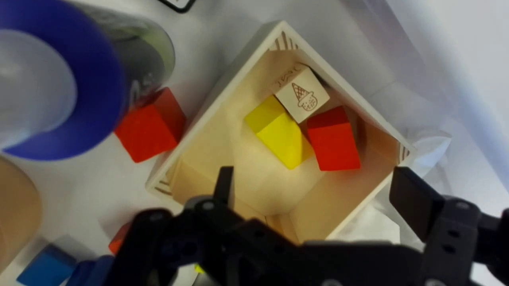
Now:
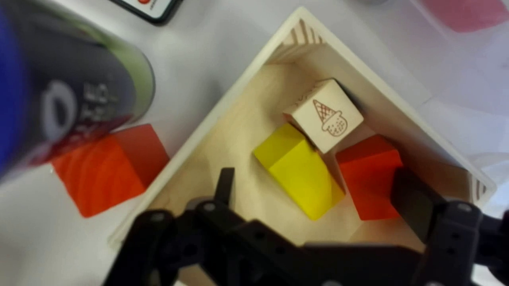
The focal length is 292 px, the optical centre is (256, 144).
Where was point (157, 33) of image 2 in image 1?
[179, 18]
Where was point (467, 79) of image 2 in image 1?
[422, 69]
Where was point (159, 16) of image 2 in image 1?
[183, 7]
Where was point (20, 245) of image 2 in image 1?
[72, 178]
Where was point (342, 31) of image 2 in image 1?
[329, 25]
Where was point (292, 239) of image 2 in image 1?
[276, 183]
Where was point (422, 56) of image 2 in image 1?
[390, 48]
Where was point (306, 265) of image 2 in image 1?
on the gripper
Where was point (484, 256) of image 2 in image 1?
on the gripper
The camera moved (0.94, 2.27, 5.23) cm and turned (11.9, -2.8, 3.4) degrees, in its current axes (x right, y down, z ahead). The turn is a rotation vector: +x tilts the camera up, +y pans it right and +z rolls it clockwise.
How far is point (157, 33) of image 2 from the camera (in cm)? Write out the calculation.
Same point in image 1: (179, 18)
Lens distortion: small
With the camera's turn undone = (179, 18) rotated by (-11.9, 2.8, -3.4) degrees = (193, 90)
Disparity in y = 90 - 33 = 57 px
Pixels from centre = 90 - 144 = -54 px
Depth = (focal length * move down - pixels from centre * move ahead) / disparity = (292 * 2.27 - (-54) * 5.23) / 57 = (662.84 - (-282.42)) / 57 = 945.26 / 57 = 16.6 cm
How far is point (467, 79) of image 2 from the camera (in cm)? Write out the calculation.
Same point in image 1: (422, 69)
Lens distortion: small
With the camera's turn undone = (422, 69) rotated by (-11.9, 2.8, -3.4) degrees = (432, 120)
Disparity in y = 120 - 79 = 41 px
Pixels from centre = 120 - 144 = -24 px
Depth = (focal length * move down - pixels from centre * move ahead) / disparity = (292 * 2.27 - (-24) * 5.23) / 41 = (662.84 - (-125.52)) / 41 = 788.36 / 41 = 19.2 cm
